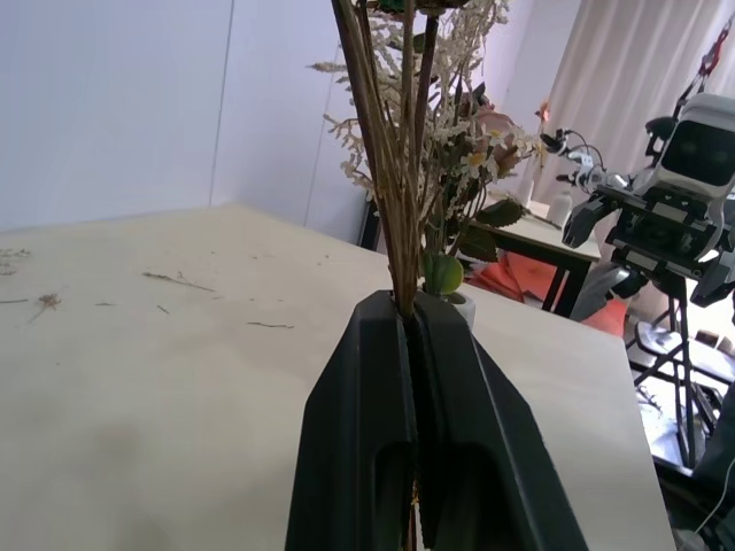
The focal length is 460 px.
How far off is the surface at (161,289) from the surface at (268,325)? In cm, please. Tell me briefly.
Roughly 13.2 cm.
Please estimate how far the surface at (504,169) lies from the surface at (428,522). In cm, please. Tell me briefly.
Best guess: 23.6 cm.
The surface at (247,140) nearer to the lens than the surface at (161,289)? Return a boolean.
False
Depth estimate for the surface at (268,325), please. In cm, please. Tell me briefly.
That's 48.6 cm.
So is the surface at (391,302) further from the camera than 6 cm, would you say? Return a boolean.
True
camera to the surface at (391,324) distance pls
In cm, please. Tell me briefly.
I'd estimate 7.5 cm.
